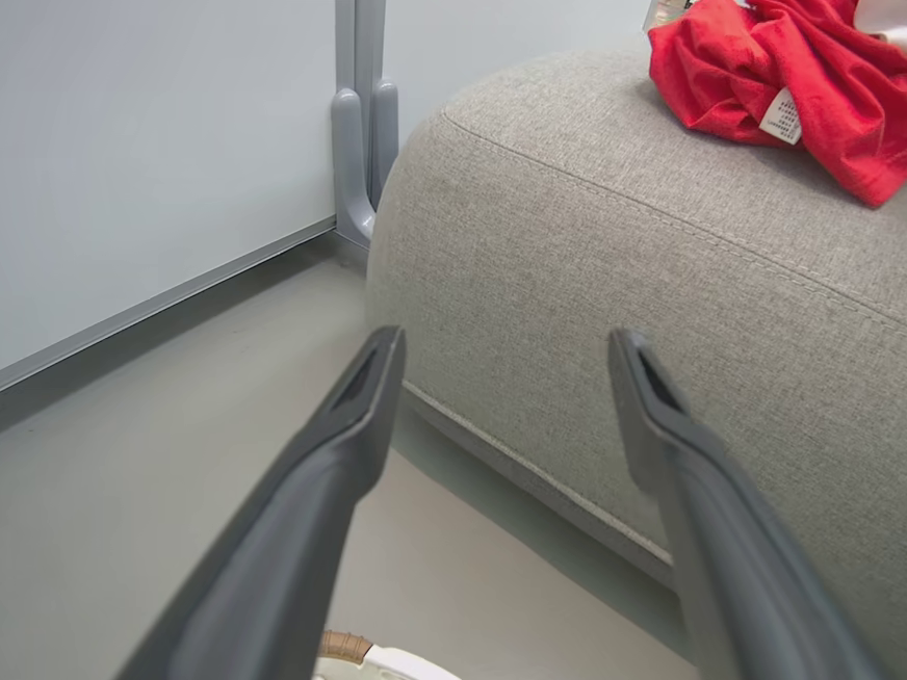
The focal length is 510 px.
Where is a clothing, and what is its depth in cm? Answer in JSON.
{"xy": [877, 107], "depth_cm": 26.3}
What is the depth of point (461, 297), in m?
0.344
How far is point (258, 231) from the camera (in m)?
0.568
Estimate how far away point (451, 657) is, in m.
0.381
